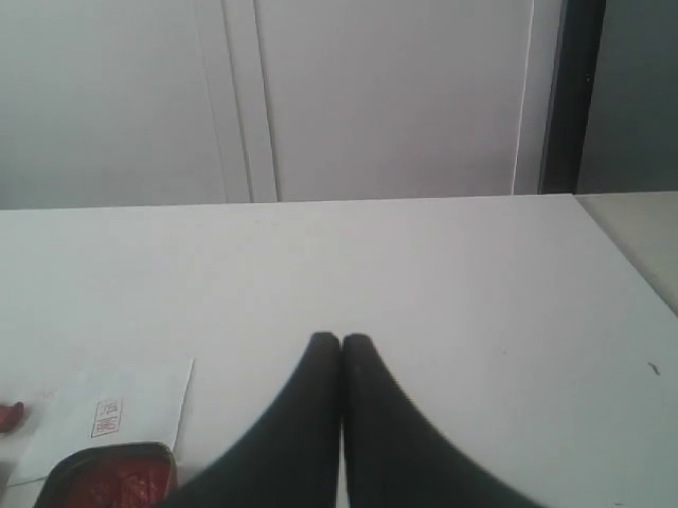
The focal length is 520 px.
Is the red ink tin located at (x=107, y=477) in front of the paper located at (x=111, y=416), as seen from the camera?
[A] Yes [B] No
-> A
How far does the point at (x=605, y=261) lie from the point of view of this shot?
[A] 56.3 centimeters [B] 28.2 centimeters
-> A
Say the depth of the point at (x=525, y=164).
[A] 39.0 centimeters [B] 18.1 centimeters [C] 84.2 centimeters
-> C
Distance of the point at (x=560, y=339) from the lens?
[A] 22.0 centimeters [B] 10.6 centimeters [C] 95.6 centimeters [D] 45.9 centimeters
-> D
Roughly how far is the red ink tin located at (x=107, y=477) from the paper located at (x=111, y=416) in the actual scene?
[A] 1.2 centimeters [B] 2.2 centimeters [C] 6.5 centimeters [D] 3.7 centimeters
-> C
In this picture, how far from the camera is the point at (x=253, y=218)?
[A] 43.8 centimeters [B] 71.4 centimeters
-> B
